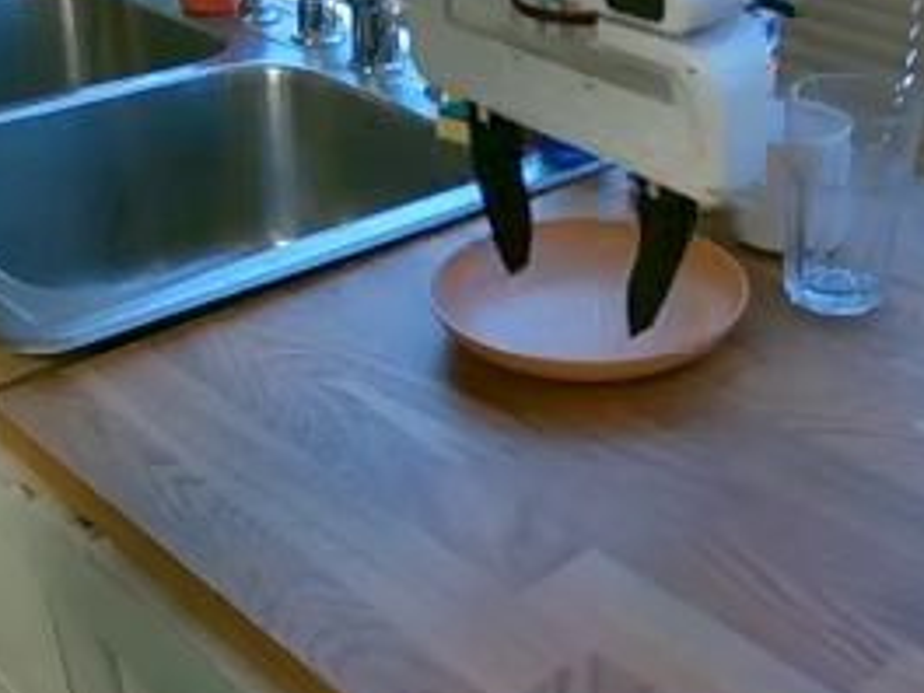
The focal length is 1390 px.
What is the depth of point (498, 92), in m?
0.65
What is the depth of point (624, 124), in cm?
60.7
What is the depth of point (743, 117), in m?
0.57
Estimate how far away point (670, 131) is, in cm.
59.0
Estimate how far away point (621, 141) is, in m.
0.61
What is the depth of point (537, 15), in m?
0.59
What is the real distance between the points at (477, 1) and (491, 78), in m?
0.04
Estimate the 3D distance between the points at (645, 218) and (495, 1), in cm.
11.9
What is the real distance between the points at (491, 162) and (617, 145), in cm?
10.0
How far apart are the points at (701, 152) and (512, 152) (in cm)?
13.8
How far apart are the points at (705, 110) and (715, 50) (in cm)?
2.4
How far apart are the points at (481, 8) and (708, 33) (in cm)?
13.1
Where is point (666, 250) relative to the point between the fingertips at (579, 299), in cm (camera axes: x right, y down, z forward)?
4.2, -1.8, -6.2
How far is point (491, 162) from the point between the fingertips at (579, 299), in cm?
8.2
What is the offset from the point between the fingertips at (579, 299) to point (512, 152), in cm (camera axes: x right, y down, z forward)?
-3.3, -7.1, -2.6
